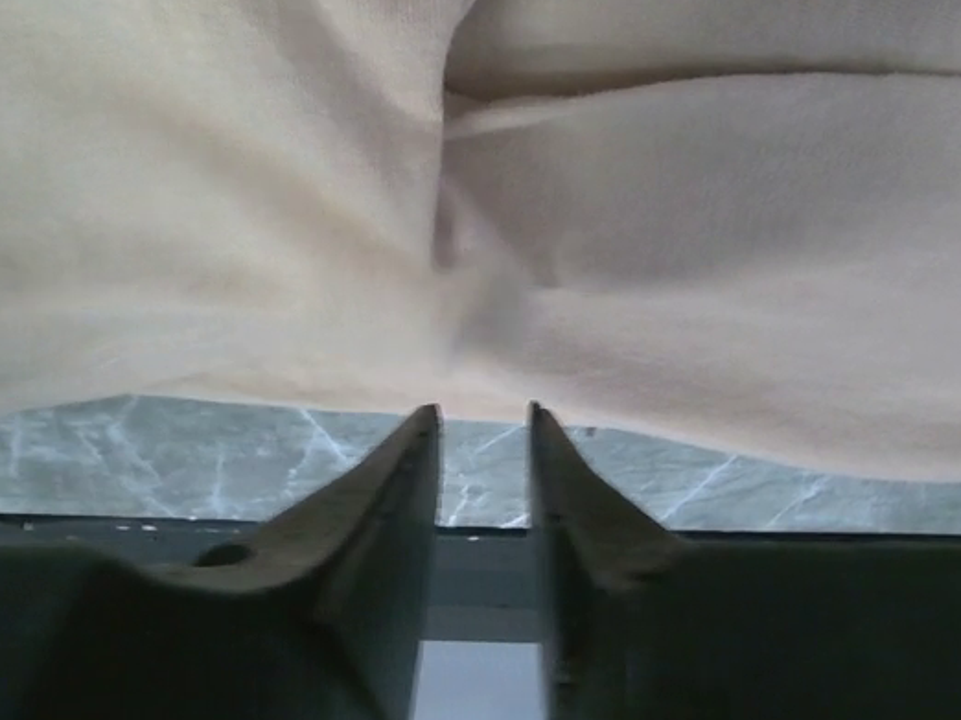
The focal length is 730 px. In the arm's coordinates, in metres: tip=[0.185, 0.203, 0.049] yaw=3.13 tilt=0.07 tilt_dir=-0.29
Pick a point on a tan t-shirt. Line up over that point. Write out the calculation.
Tan t-shirt: at (273, 174)
Where the gripper would land: (497, 295)
Error right in the image: about -0.046 m
Error up in the image: about 0.034 m
Image right, in the arm's axes = (cos(yaw), sin(yaw)) = (cos(3.13), sin(3.13)) = (-1.000, 0.012)
Image up, in the arm's axes = (-sin(yaw), cos(yaw)) = (-0.012, -1.000)
Move = error right * image right + error up * image up = -0.046 * (-1.000, 0.012) + 0.034 * (-0.012, -1.000) = (0.046, -0.035) m
Target = tip + move = (0.185, 0.203) + (0.046, -0.035) = (0.231, 0.168) m
Length of the move = sqrt(0.046^2 + (-0.035)^2) = 0.058 m
Lined up already (within 0.02 m)? 0.058 >= 0.02, so no
